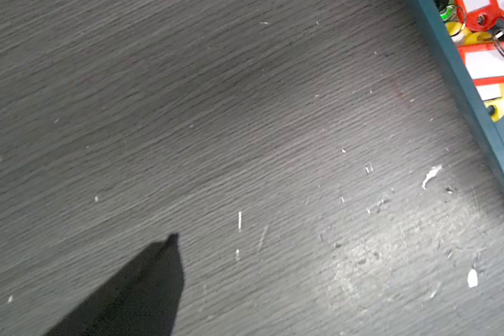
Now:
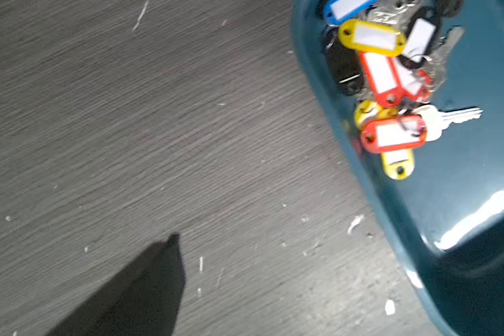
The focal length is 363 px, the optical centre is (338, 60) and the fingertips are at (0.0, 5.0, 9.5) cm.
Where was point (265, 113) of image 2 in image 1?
[320, 35]
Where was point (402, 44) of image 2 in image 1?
out of view
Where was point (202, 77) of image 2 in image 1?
out of view
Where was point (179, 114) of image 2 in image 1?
[211, 35]
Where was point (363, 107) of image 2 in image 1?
[448, 28]
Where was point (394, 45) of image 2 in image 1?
out of view
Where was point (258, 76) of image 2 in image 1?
out of view
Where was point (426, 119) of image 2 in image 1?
out of view
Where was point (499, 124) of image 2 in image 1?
out of view
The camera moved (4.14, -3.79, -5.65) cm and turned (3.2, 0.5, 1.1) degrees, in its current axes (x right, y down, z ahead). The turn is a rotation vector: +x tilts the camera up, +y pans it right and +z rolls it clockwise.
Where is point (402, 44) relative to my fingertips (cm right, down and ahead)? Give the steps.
Same point in image 1: out of view, so can't triangulate
Estimated depth ≈ 26.2 cm
Right of the camera = (x - centre x) · depth / focal length = (402 - 338) · 26.2 / 363 = 4.6 cm
Down from the camera = (y - centre y) · depth / focal length = (44 - 60) · 26.2 / 363 = -1.2 cm
From the fingertips = (right, down, depth) - fingertips = (4.6, -1.2, 26.2) - (0.0, 5.0, 9.5) = (4.6, -6.2, 16.7) cm
If I closed now, would that point be between the fingertips? no
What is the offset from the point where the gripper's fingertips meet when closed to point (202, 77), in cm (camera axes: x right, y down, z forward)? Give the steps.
Same point in image 1: out of view, so can't triangulate
Estimated depth ≈ 26.7 cm
Right of the camera = (x - centre x) · depth / focal length = (202 - 338) · 26.7 / 363 = -10.0 cm
Down from the camera = (y - centre y) · depth / focal length = (77 - 60) · 26.7 / 363 = 1.3 cm
From the fingertips = (right, down, depth) - fingertips = (-10.0, 1.3, 26.7) - (0.0, 5.0, 9.5) = (-10.0, -3.7, 17.2) cm
If I closed now, would that point be between the fingertips? no
